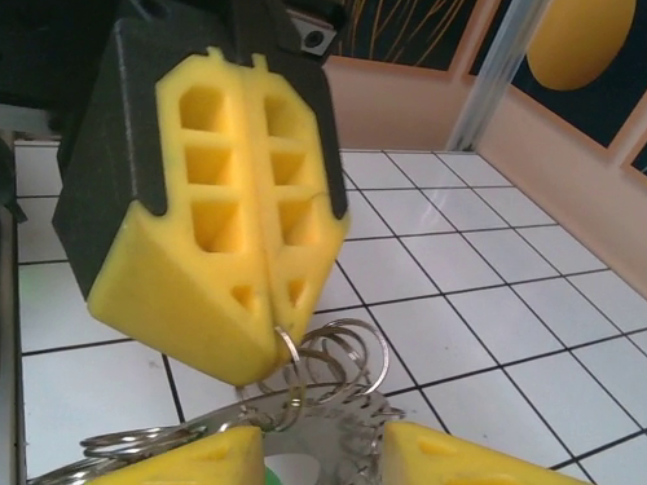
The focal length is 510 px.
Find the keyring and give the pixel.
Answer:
(340, 358)

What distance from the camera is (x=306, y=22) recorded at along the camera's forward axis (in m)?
0.15

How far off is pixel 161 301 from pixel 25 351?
1.097 feet

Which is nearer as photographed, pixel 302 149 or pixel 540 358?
pixel 302 149

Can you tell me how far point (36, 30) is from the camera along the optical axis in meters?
0.11

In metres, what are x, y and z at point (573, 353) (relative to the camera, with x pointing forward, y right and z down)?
(0.532, 0.261, 0.116)

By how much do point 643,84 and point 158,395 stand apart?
71.5 cm

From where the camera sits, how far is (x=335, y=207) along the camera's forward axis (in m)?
0.12

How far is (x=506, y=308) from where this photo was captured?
56.3cm

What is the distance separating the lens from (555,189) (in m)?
0.81

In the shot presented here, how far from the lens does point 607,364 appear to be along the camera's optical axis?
1.748 feet

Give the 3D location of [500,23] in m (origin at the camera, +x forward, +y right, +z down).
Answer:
(0.838, 0.284, -0.351)

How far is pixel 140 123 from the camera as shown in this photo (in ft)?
0.29

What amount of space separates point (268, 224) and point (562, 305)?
576 millimetres

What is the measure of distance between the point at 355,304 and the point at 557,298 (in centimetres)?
26.7

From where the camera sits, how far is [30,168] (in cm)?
53.2

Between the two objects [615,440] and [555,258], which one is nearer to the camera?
[615,440]
